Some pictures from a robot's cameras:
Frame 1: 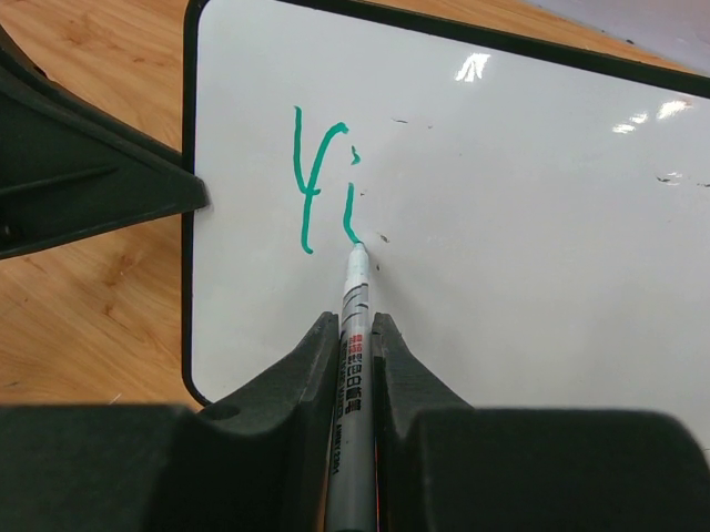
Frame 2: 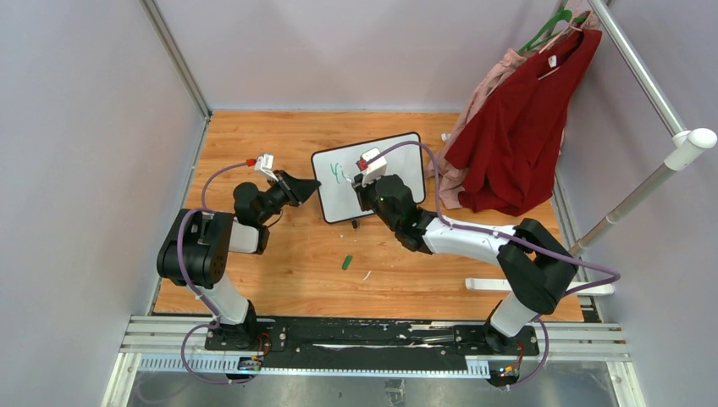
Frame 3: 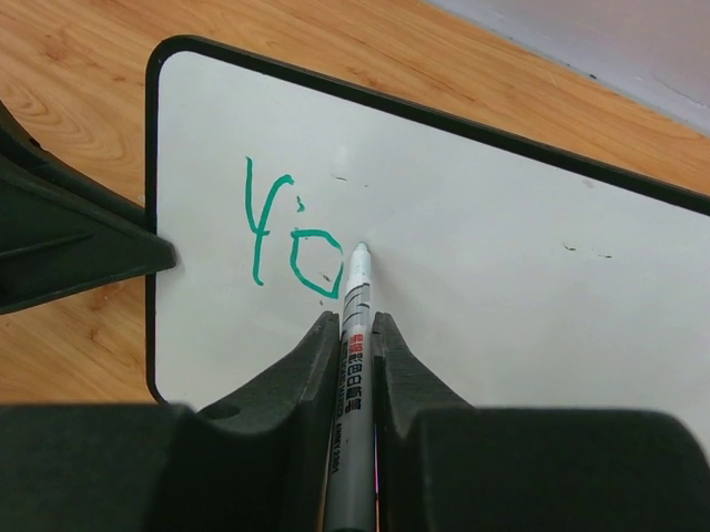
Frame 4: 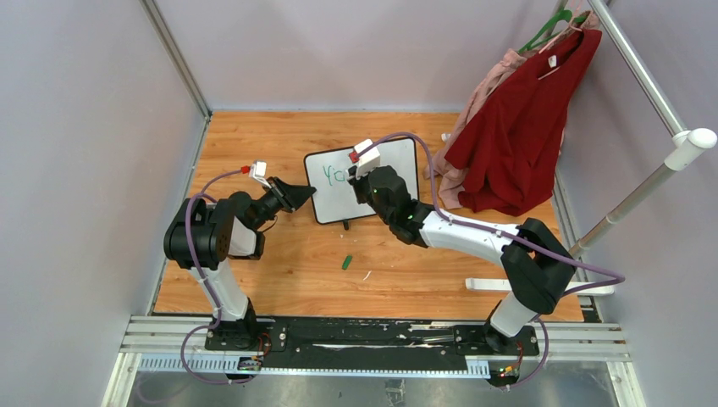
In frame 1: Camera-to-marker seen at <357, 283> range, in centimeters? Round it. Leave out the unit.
17

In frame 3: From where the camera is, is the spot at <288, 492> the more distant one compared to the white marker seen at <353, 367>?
No.

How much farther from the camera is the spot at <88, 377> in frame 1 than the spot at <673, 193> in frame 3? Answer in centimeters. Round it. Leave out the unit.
15

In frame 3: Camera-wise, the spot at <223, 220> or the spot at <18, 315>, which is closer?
spot at <223, 220>

